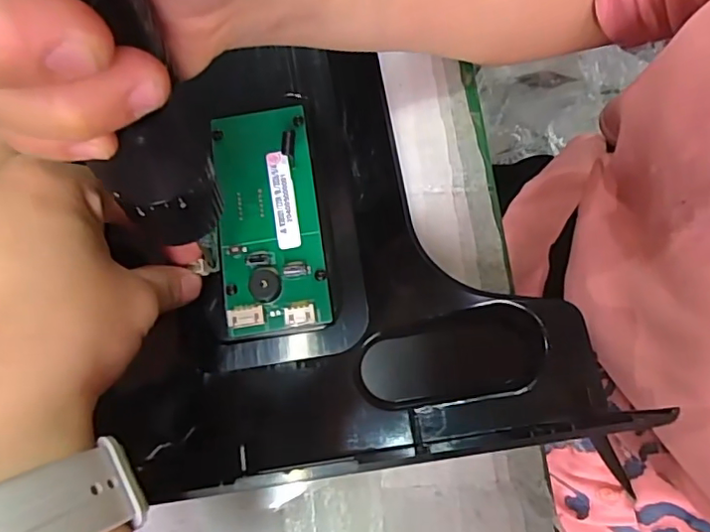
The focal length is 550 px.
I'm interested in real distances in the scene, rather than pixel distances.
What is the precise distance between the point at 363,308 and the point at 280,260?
4.3 centimetres

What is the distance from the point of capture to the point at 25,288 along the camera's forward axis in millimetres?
153

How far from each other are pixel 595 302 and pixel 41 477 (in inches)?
9.41

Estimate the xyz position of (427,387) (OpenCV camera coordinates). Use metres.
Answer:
(0.031, 0.052, 0.238)

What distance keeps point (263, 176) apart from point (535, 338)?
144mm

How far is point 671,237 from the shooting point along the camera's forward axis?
0.219 m

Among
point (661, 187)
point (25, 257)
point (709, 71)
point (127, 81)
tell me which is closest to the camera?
point (127, 81)

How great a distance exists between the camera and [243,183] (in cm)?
26.3

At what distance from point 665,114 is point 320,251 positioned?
0.152 metres

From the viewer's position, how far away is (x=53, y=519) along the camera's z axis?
0.399 feet

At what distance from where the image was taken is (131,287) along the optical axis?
0.184 meters

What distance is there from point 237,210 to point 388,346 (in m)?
0.094

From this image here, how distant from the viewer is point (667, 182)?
219 millimetres

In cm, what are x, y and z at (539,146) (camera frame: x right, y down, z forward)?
(25.0, -16.2, 74.8)

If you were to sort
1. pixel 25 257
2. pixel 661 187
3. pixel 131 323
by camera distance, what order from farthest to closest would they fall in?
pixel 661 187, pixel 131 323, pixel 25 257

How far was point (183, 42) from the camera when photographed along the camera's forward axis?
0.156 metres

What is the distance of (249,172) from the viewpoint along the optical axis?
10.47 inches

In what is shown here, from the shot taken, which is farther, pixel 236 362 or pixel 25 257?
pixel 236 362

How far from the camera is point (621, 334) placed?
246 mm

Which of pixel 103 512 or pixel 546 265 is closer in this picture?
pixel 103 512

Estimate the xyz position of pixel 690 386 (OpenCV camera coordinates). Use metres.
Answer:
(0.118, 0.042, 0.195)

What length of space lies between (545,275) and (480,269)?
0.352 ft

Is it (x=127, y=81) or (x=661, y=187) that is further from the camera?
(x=661, y=187)
